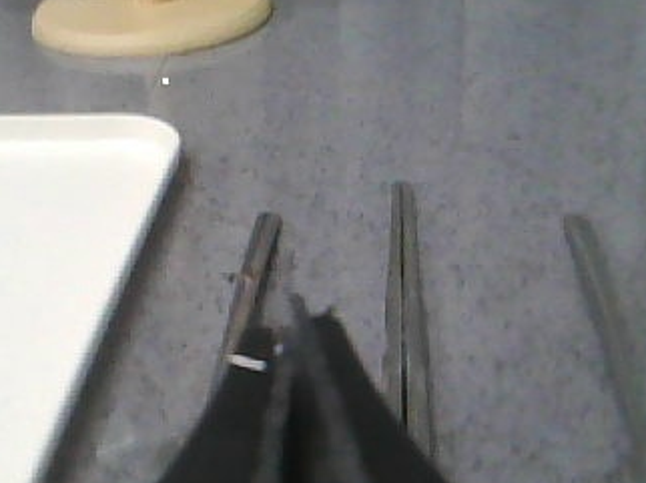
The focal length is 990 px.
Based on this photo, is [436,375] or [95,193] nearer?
[436,375]

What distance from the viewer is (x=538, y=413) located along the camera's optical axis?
283 millimetres

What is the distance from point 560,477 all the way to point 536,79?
28.0cm

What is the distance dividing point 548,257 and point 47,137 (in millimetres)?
231

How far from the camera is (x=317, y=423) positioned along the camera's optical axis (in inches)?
3.58

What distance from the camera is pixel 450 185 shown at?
40.2cm

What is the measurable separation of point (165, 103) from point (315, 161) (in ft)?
0.360

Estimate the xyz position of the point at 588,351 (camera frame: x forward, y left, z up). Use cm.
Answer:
(30.6, -7.9, -3.2)

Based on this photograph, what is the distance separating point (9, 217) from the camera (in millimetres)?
391

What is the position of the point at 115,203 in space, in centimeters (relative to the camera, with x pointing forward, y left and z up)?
(39.8, 8.4, 1.5)

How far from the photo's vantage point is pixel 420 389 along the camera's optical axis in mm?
291

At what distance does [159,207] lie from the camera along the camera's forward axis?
39.5 centimetres

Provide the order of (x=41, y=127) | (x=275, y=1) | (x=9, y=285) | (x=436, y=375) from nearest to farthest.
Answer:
(x=436, y=375), (x=9, y=285), (x=41, y=127), (x=275, y=1)

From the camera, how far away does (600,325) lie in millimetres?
315

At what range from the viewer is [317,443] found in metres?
0.088

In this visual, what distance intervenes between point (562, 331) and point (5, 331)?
0.581 ft

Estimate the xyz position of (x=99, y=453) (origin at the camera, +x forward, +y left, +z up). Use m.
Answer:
(0.274, 0.061, -0.057)

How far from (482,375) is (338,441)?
0.215 metres

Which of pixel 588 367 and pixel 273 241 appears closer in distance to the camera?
pixel 588 367

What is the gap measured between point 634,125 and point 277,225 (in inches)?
6.93

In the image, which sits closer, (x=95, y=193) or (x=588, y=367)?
(x=588, y=367)

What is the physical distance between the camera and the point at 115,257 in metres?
0.360

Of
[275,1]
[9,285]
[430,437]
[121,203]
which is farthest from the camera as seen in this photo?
[275,1]
